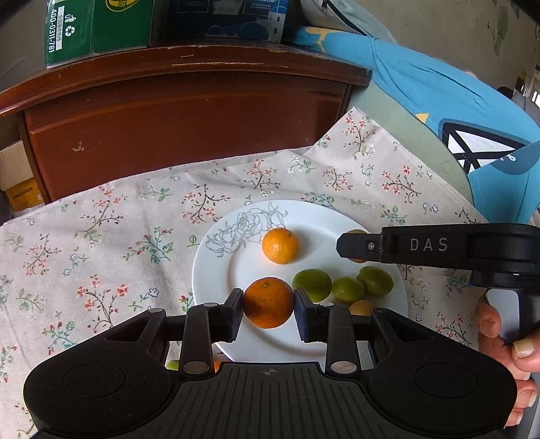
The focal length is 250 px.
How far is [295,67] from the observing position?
0.249 m

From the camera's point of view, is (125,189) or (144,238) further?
(125,189)

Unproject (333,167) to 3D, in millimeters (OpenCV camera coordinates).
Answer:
(97, -102, 372)

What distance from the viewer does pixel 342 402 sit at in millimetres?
45

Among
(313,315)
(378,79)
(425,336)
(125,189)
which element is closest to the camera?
(425,336)

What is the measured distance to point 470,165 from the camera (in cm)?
21.5

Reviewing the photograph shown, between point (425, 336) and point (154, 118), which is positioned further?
point (154, 118)

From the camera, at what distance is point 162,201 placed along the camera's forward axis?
257 millimetres

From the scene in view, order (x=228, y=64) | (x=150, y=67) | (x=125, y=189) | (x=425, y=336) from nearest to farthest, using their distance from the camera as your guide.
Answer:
(x=425, y=336) < (x=150, y=67) < (x=228, y=64) < (x=125, y=189)

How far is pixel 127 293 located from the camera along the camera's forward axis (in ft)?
0.607

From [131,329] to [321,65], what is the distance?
0.326m

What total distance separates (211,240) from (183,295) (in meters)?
0.056

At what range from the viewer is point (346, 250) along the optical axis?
0.560 feet

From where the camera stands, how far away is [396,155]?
294 mm

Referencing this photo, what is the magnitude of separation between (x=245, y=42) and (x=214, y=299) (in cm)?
34.1

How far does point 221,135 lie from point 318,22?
342mm

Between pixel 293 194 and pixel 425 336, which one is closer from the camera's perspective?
pixel 425 336

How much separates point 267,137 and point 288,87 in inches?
3.07

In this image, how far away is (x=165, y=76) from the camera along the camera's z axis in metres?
0.203

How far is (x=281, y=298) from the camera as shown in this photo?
14.1 centimetres

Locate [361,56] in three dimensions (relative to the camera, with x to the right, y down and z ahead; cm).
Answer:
(14.2, -27.6, 30.4)

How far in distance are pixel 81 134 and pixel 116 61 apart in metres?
0.090

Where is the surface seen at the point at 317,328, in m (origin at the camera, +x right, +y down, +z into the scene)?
(0.021, 0.043, 0.106)
